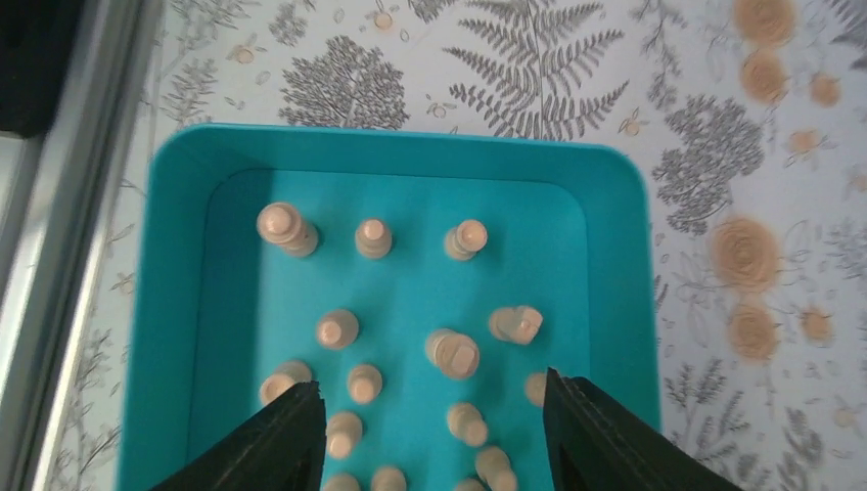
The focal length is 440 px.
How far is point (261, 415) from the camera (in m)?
0.075
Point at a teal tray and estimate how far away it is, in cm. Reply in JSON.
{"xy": [233, 301], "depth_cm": 19.9}
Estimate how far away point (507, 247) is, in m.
0.217
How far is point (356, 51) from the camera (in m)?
0.224
